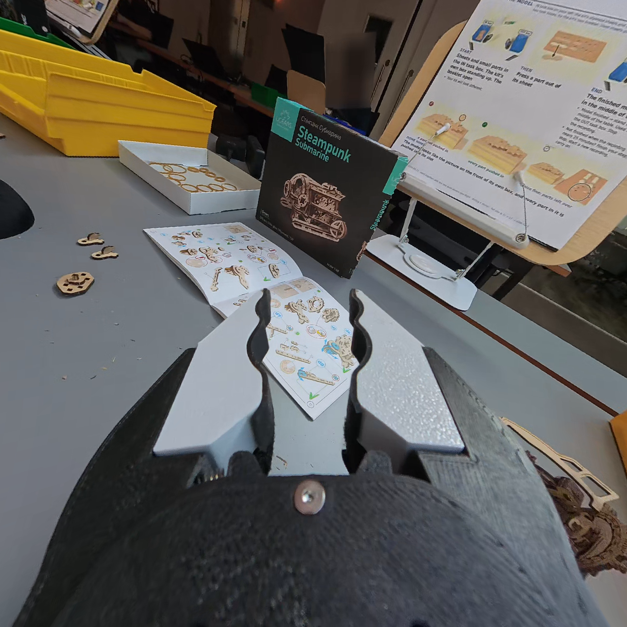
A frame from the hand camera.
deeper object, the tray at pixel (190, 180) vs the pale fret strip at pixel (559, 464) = tray
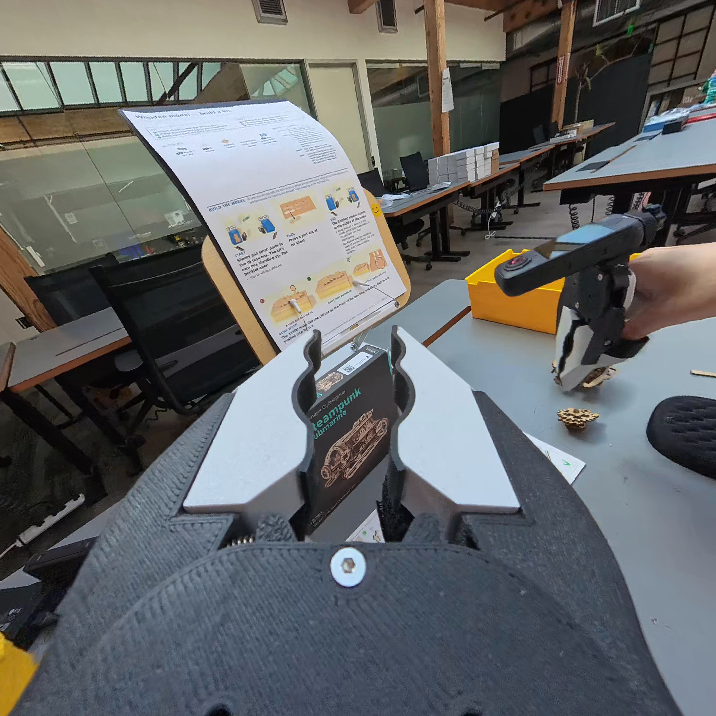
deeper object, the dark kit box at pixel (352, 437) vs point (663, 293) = dark kit box at pixel (352, 437)
